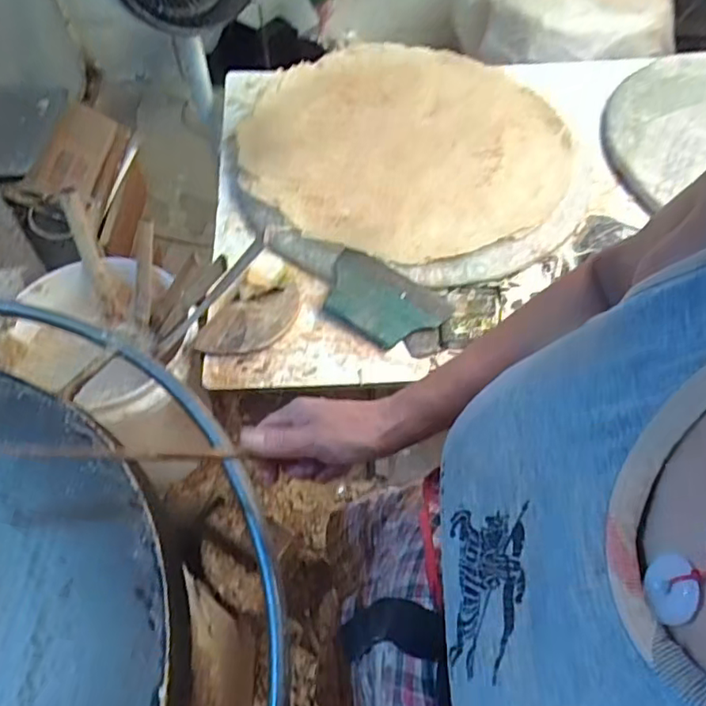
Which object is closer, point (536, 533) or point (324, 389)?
point (536, 533)

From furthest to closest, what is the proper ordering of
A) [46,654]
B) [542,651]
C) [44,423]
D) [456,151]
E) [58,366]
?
[456,151]
[58,366]
[44,423]
[46,654]
[542,651]

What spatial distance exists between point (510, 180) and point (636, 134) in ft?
0.992

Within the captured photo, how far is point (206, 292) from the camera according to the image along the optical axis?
89.2 cm

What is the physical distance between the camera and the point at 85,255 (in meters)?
0.944

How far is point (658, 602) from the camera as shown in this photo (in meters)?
0.219

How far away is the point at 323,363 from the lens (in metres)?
0.854

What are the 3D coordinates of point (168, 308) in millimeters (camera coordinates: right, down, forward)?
(-283, -69, 923)

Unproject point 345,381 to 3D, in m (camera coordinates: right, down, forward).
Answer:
(-0.010, 0.039, 0.834)

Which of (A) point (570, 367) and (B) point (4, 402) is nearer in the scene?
(A) point (570, 367)

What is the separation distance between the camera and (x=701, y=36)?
2067 mm

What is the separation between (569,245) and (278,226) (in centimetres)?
47.3

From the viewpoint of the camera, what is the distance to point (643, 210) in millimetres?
1014

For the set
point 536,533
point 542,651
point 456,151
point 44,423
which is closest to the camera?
point 542,651

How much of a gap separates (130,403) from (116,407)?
19 millimetres

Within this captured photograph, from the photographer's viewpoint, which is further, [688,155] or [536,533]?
[688,155]

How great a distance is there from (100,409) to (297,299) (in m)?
0.315

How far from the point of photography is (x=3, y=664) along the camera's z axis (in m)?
0.475

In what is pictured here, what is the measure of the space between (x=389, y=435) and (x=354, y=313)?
446 mm

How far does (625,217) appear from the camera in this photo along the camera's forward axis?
98.8 centimetres

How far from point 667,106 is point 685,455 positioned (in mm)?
1176

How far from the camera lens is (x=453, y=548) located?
0.930ft

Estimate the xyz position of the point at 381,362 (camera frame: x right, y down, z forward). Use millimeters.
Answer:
(40, 14, 852)
